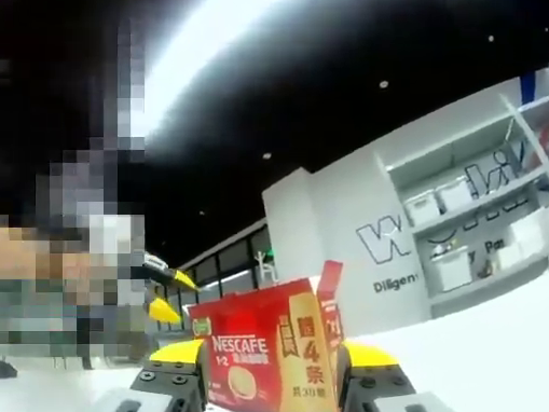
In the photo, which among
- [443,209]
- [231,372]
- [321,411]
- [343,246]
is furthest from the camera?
[343,246]

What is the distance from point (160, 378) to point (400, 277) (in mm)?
2442

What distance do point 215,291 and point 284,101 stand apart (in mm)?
3939

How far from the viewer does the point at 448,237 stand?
174.0 cm

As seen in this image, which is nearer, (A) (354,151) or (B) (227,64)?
(B) (227,64)

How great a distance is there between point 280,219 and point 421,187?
1.740 m

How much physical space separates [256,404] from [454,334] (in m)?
0.396

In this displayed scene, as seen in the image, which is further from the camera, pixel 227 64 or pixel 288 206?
pixel 288 206

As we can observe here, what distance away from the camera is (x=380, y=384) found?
0.180 feet

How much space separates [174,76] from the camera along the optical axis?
1.477 meters

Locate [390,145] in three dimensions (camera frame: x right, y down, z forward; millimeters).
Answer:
(1362, -758, 2391)

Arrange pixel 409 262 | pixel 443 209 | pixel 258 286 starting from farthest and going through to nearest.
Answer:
pixel 258 286 → pixel 409 262 → pixel 443 209

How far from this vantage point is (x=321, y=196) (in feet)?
9.345

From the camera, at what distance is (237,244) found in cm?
438.7

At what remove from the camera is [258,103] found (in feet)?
6.462

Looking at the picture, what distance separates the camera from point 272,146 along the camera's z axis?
251.6cm

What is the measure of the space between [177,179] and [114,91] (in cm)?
143.1

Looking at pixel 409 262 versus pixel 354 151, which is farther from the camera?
pixel 354 151

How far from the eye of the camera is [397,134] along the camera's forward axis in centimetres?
235.6

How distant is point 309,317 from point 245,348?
10.3cm

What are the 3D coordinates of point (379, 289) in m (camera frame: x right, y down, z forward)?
(1.112, 0.851, 2.112)

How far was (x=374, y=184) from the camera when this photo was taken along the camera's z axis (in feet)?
7.992

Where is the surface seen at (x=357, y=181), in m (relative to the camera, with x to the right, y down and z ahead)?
(0.980, -0.306, 2.584)
